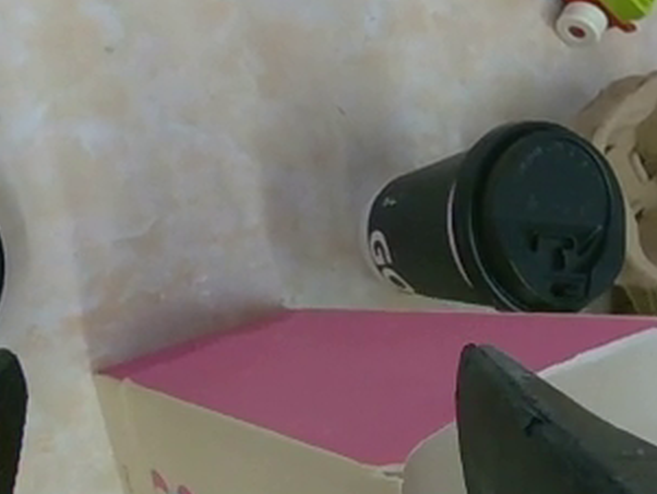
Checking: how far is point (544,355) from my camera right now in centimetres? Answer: roughly 23.2 centimetres
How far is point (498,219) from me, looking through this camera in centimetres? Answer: roughly 40.7 centimetres
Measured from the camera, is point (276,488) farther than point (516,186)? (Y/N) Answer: N
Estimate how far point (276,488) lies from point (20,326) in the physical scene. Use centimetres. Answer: roughly 20.8 centimetres
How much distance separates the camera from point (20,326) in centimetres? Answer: roughly 42.2 centimetres
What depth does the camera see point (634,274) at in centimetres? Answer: roughly 51.6 centimetres
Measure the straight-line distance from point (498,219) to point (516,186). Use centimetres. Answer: roughly 1.8 centimetres
